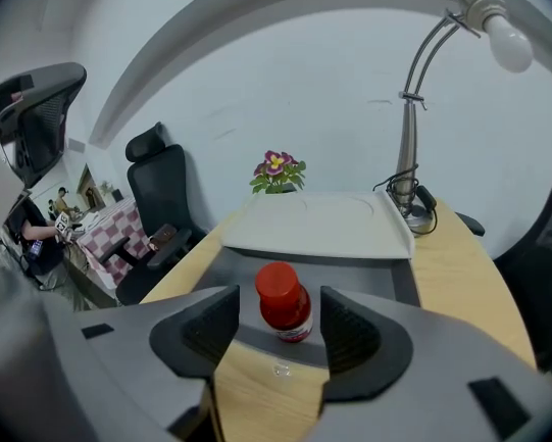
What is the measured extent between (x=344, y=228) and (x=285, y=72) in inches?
22.83

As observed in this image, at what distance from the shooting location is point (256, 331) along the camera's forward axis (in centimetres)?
17.4

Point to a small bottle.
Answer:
(283, 304)

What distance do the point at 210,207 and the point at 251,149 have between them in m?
0.48

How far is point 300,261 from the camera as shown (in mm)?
238

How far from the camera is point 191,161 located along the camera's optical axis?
774 mm

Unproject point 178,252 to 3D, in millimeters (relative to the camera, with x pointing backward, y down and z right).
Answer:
(-586, 138, -415)

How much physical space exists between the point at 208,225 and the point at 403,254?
106.7 cm

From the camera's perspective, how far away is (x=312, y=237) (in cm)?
19.5

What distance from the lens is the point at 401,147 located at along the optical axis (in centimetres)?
22.4

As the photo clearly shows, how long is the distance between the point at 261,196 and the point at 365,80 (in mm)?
525

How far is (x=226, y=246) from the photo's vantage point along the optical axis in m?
0.23

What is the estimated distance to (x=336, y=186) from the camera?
1.946 ft

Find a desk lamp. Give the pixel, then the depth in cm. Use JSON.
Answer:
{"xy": [409, 146], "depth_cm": 20.8}

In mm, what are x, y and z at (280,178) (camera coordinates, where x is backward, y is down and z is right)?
(-309, -88, 8)

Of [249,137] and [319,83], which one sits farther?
[249,137]

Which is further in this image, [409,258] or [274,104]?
[274,104]

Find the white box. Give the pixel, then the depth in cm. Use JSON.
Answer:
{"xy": [319, 223], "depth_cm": 21.4}

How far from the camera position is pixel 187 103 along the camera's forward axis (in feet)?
1.90

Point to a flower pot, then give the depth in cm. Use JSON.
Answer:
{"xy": [276, 169], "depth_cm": 30.1}

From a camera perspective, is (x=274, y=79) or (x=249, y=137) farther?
(x=249, y=137)
